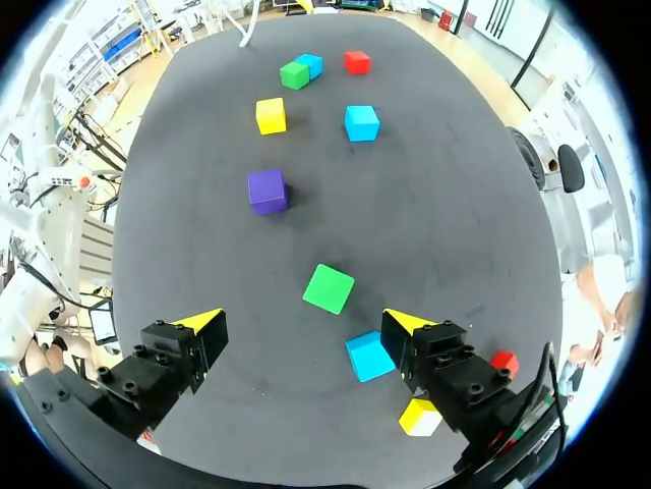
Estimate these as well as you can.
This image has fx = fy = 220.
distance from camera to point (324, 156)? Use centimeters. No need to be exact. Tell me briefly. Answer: Somewhere near 22 cm.
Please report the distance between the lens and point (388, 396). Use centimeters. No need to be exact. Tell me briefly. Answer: 15 cm from the camera.
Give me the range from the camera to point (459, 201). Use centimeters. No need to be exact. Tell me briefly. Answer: The camera is 20 cm from point (459, 201).
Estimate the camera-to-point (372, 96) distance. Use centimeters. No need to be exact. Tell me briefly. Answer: Roughly 25 cm.
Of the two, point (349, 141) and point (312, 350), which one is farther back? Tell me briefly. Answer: Point (349, 141) is the more distant one.
